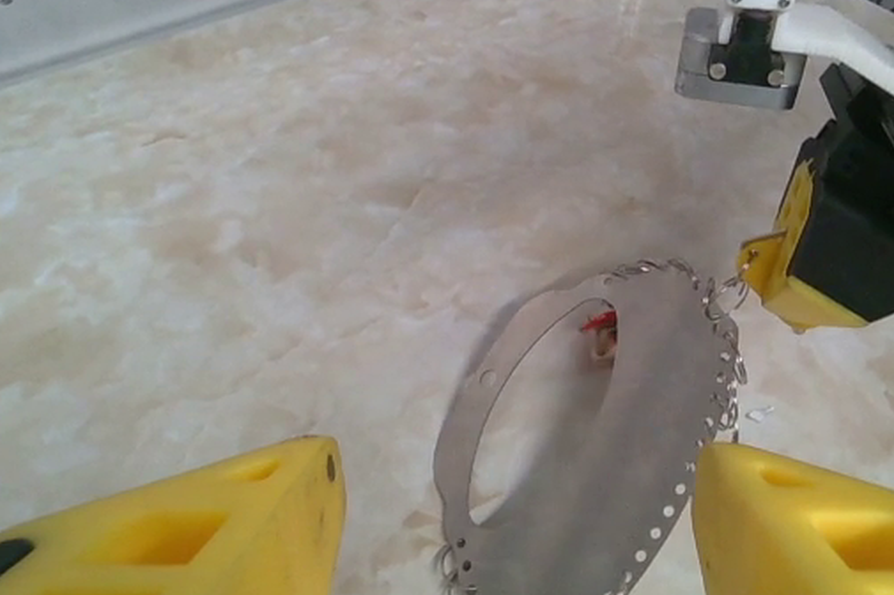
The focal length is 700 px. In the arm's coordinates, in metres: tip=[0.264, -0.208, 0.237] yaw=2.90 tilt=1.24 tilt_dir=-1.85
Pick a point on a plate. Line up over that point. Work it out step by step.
Plate: at (650, 445)
Spot straight below the gripper: below the image
Error right in the image ≈ 0.072 m
Error up in the image ≈ 0.097 m
Image right, in the arm's axes = (cos(yaw), sin(yaw)) = (cos(2.90), sin(2.90)) = (-0.971, 0.239)
Image up, in the arm's axes = (-sin(yaw), cos(yaw)) = (-0.239, -0.971)
Move = error right × image right + error up × image up = 0.072 × (-0.971, 0.239) + 0.097 × (-0.239, -0.971) = (-0.093, -0.077) m
New position = tip + move = (0.264, -0.208) + (-0.093, -0.077) = (0.171, -0.285) m
Length of the move = √((-0.093)² + (-0.077)²) = 0.121 m
Already lined up (within 0.02 m)? 0.121 ≥ 0.02, so no
